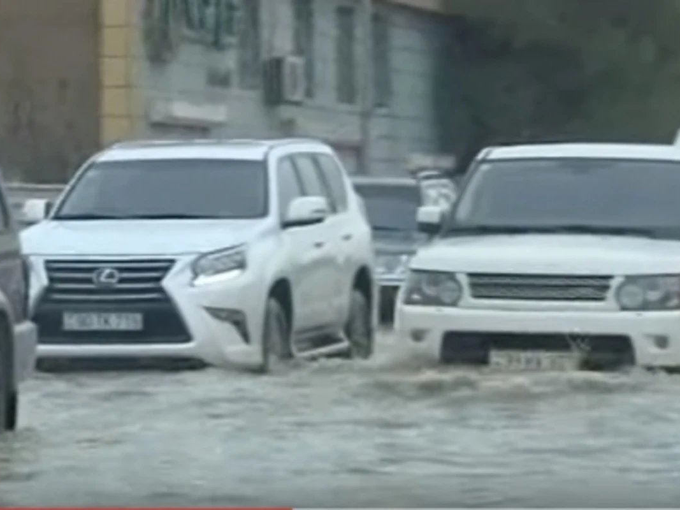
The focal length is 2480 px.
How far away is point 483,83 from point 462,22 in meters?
1.34

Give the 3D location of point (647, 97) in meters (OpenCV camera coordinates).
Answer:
(5.46, -2.80, 43.98)

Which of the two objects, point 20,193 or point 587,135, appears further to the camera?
point 587,135

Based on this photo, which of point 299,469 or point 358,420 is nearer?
point 299,469

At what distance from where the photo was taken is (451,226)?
16.0 metres

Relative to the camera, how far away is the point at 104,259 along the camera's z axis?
15661mm

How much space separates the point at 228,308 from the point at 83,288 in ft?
3.07

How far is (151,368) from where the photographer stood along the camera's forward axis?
1582 centimetres

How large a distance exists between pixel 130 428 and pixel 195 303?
9.58ft

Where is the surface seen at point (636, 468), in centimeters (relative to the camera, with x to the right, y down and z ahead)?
(130, 94, 1085)

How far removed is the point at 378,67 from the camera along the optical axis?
42.0m

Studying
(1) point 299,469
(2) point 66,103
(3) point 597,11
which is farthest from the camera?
(3) point 597,11

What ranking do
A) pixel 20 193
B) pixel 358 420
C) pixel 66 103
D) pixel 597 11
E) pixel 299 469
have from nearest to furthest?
pixel 299 469, pixel 358 420, pixel 20 193, pixel 66 103, pixel 597 11

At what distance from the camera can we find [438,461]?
36.6 feet

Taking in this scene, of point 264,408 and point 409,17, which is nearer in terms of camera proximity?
point 264,408

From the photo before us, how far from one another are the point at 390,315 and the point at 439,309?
8763mm

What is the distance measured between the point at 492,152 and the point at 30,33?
663 inches

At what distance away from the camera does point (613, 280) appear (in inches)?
576

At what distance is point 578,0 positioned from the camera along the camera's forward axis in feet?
143

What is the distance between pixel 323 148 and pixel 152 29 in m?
14.0

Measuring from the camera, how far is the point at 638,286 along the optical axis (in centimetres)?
1465

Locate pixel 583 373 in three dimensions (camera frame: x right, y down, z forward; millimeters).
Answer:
(1423, 691, 14503)

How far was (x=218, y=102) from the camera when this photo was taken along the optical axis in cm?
3501
